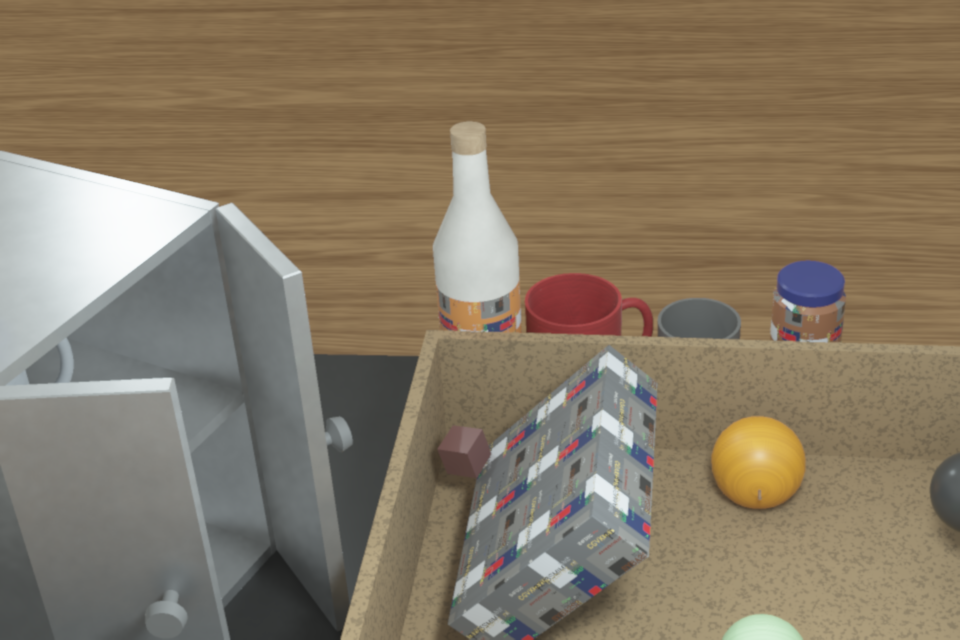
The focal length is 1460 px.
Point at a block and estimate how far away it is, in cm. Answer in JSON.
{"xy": [464, 451], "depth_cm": 123.8}
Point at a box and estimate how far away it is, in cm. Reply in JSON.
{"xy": [560, 504], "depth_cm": 109.4}
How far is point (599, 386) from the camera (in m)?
1.173
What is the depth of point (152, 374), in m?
1.184
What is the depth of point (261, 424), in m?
1.162
